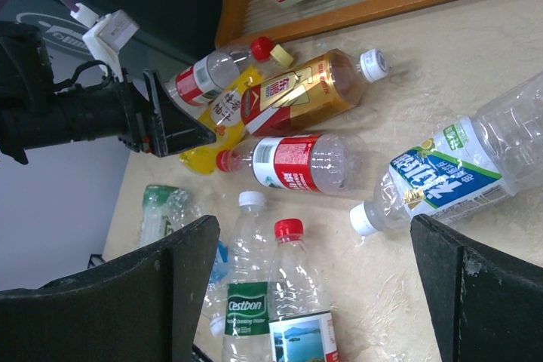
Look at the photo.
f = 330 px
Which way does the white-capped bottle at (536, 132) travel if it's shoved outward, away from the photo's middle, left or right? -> right
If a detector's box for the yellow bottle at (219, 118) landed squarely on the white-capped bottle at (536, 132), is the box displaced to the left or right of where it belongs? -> right
